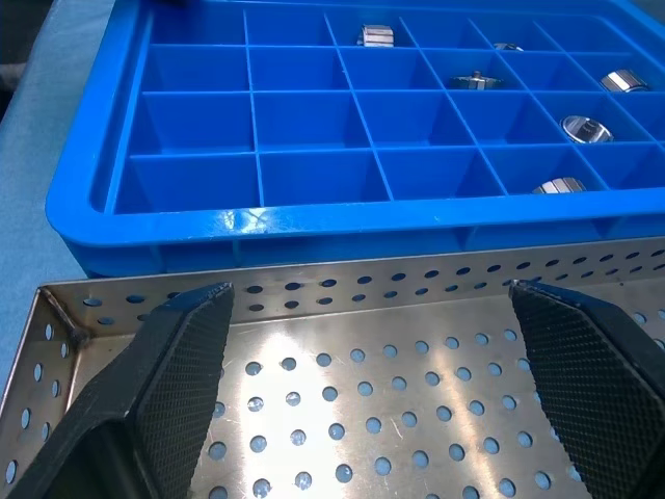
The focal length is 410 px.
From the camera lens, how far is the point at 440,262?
0.175 m

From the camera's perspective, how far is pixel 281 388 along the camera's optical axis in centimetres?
17.5

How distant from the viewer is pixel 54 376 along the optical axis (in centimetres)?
14.9

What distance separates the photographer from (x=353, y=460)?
162 millimetres

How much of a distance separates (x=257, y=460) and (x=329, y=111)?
182mm

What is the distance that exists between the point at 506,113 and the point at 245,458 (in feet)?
0.817

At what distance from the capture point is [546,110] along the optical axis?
26.4 cm

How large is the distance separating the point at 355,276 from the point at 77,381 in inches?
4.71

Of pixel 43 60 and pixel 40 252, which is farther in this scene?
pixel 43 60

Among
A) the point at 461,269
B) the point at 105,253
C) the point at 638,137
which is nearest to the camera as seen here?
the point at 105,253

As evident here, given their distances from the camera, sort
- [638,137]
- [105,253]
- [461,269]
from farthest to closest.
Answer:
[638,137] → [461,269] → [105,253]

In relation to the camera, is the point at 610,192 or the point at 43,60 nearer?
the point at 610,192

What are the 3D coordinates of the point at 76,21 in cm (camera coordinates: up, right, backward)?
(18.6, -20.7, -34.2)

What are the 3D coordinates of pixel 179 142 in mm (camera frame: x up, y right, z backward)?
(58, -84, -237)

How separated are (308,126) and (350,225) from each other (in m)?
0.117

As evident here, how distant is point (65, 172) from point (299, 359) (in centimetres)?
11.9

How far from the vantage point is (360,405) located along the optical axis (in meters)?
0.174

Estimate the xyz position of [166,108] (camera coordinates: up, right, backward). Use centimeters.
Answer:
(7.2, -8.3, -21.7)

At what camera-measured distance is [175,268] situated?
0.155 metres

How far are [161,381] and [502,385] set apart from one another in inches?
6.68

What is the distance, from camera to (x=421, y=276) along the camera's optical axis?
0.598 feet

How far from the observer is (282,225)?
143 millimetres

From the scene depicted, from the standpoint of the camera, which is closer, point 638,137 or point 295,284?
point 295,284
